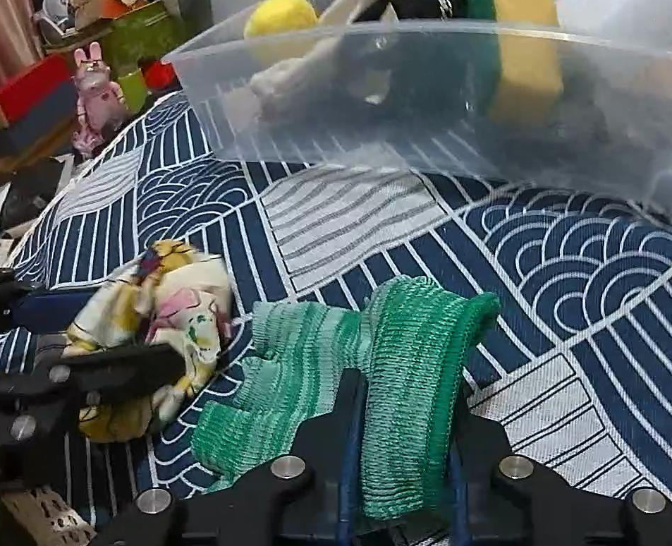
**Work out how far the spot located at <521, 45> is from the camera's viewpoint. Answer in centimetres.**
around 12.4 cm

**How do pixel <427, 346> and pixel <414, 79> compare, which is closer to the camera?**
pixel <427, 346>

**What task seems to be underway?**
Picking up or sorting fabric items

**Which is the more distant of the yellow ball located at <281, 17> and the tablecloth located at <655, 306>?**
the yellow ball

**Hey, which is nearer the camera, the green knitted glove located at <408, 384> or pixel <108, 137>?**
the green knitted glove located at <408, 384>

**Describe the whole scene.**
Black gripper jaws are working over a surface covered with navy and white patterned fabric, with a green knitted item and a colorful patterned cloth item on it. A clear plastic bin holding various things sits behind them. A pink rabbit-eared figure and other clutter are visible at the upper left.

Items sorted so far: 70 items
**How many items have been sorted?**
So far, 70 items have been sorted.

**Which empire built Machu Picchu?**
Machu Picchu was built by the Inca Empire.

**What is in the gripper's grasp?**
A green striped knitted item

